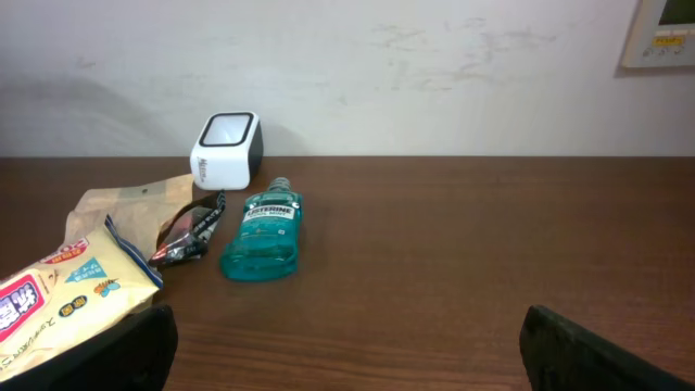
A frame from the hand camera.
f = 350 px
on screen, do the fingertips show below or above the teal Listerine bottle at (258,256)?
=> The fingertips appear below the teal Listerine bottle at (258,256) in the photo.
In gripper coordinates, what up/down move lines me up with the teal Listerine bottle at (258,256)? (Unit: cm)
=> It's 13.2 cm down in the gripper's frame.
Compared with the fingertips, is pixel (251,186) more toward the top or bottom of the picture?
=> Pixel (251,186) is nearer the top of the picture than the fingertips.
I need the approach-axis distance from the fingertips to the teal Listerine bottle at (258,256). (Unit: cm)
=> 22.1 cm in the pointing direction.
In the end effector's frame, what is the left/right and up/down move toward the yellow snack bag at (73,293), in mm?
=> Move 221 mm to the left and 120 mm down.
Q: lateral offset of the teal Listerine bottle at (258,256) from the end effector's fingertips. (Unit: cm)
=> Just about 8.7 cm to the left.
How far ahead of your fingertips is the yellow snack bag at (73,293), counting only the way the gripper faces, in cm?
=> 15.1 cm from the fingertips.
